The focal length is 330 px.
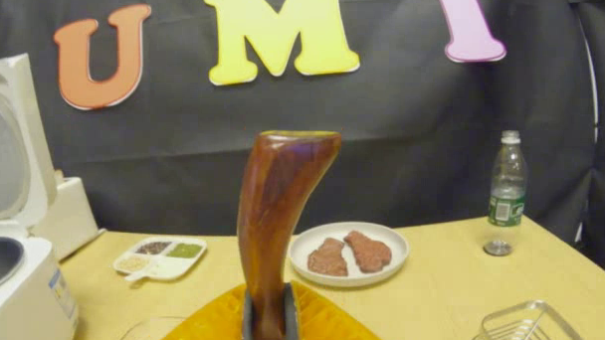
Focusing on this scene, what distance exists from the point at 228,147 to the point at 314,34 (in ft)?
1.194

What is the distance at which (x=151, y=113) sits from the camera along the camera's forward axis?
69.8 centimetres

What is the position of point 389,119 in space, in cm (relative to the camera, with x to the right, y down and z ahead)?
(20.1, -12.8, 70.6)

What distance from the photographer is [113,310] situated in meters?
0.365

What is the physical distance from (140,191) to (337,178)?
48.7 cm

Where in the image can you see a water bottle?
(506,192)

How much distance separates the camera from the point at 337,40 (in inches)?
26.92

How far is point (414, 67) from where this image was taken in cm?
68.1

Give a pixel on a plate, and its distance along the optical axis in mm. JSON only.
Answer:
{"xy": [348, 255], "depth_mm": 517}

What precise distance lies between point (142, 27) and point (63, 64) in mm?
265

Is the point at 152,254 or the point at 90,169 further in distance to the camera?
the point at 90,169

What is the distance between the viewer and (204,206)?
75.0 cm

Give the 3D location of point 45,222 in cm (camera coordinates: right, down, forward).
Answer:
(-47.4, 11.8, 44.8)

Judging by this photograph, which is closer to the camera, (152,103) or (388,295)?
(388,295)

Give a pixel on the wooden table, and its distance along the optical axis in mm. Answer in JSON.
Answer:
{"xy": [451, 283], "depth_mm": 402}

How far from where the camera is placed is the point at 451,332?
29.9 centimetres

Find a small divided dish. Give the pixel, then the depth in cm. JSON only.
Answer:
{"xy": [160, 257], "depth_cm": 52.8}

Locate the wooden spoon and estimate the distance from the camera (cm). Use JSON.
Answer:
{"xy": [277, 214], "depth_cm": 10.2}

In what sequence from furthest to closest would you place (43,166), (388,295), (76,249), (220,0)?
(220,0) → (76,249) → (388,295) → (43,166)

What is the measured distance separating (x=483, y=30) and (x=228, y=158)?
0.737 m

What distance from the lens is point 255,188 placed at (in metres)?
0.101

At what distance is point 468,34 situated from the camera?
2.108ft
